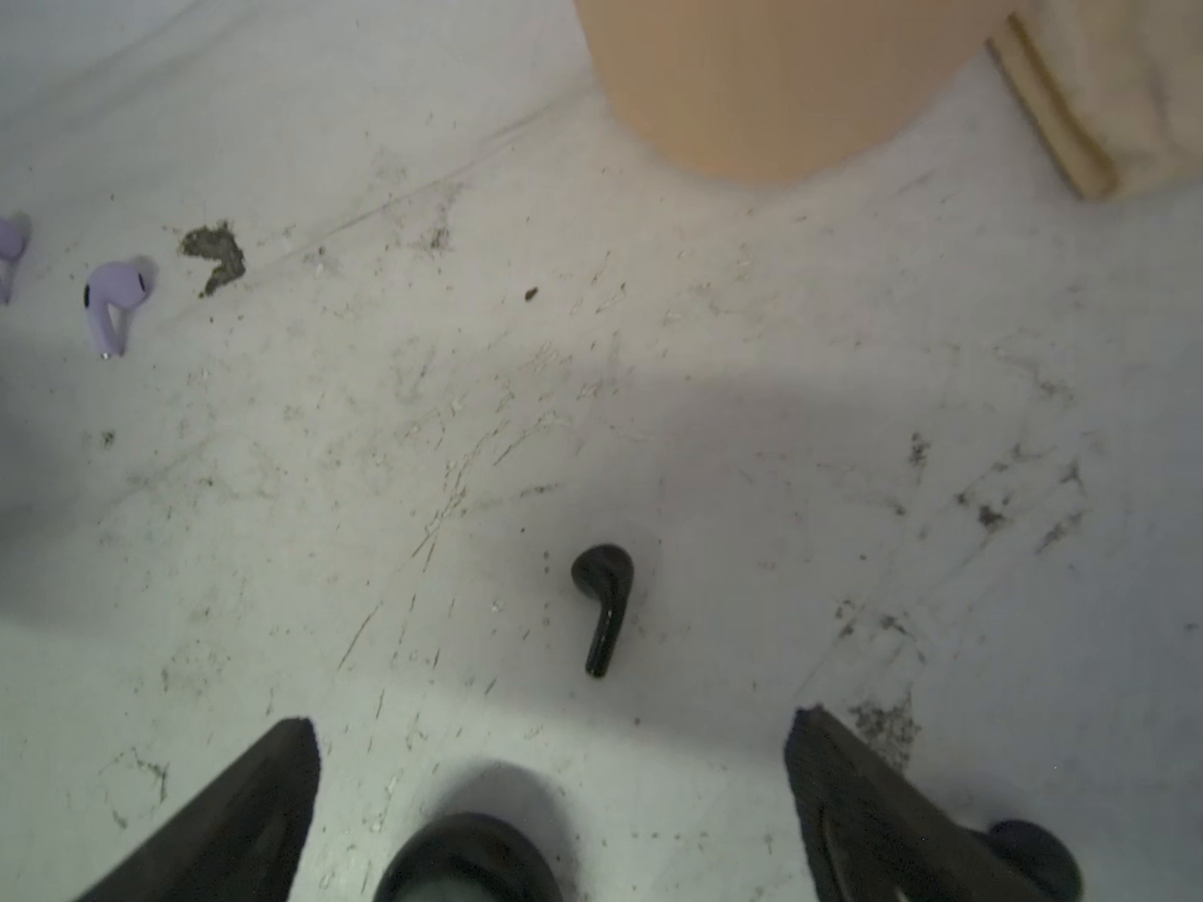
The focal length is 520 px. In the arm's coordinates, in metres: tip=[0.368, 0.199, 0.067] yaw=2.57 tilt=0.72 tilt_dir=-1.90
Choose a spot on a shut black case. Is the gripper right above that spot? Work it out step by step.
Shut black case: at (467, 868)
Going straight down, the gripper lands at: (579, 681)
Offset right in the picture ≈ -0.025 m
Offset up in the picture ≈ -0.035 m
Picture right, in the arm's axes = (cos(yaw), sin(yaw)) = (cos(2.57), sin(2.57)) = (-0.841, 0.541)
Picture up, in the arm's axes = (-sin(yaw), cos(yaw)) = (-0.541, -0.841)
Move = offset right × picture right + offset up × picture up = -0.025 × (-0.841, 0.541) + (-0.035) × (-0.541, -0.841) = (0.040, 0.016) m
New position = tip + move = (0.368, 0.199) + (0.040, 0.016) = (0.408, 0.215) m
Distance to move = √(0.040² + 0.016²) = 0.043 m
Lined up (within 0.02 m)? 0.043 ≥ 0.02, so no
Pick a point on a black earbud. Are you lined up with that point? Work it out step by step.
Black earbud: at (610, 600)
Going straight down, the gripper lands at: (579, 681)
Offset right in the picture ≈ 0.010 m
Offset up in the picture ≈ 0.021 m
Picture right, in the arm's axes = (cos(yaw), sin(yaw)) = (cos(2.57), sin(2.57)) = (-0.841, 0.541)
Picture up, in the arm's axes = (-sin(yaw), cos(yaw)) = (-0.541, -0.841)
Move = offset right × picture right + offset up × picture up = 0.010 × (-0.841, 0.541) + 0.021 × (-0.541, -0.841) = (-0.020, -0.012) m
New position = tip + move = (0.368, 0.199) + (-0.020, -0.012) = (0.348, 0.187) m
Distance to move = √((-0.020)² + (-0.012)²) = 0.023 m
Lined up (within 0.02 m)? 0.023 ≥ 0.02, so no
